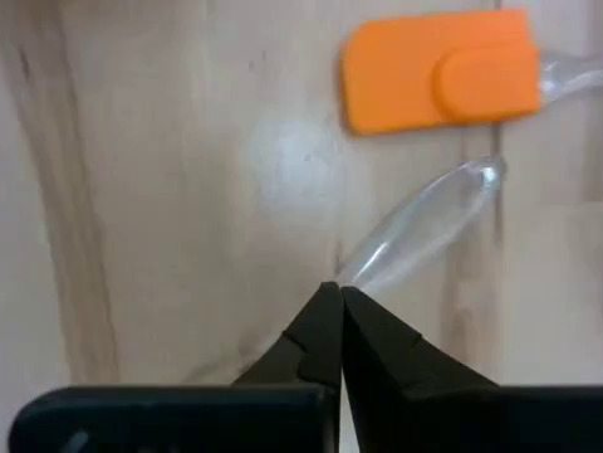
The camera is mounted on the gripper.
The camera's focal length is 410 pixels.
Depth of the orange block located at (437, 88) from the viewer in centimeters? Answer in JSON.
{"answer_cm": 11.8}
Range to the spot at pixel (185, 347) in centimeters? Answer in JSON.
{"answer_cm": 11.8}
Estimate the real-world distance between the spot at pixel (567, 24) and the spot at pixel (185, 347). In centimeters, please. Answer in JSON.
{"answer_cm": 15.8}
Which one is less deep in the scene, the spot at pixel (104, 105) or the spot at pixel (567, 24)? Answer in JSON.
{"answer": "spot at pixel (104, 105)"}
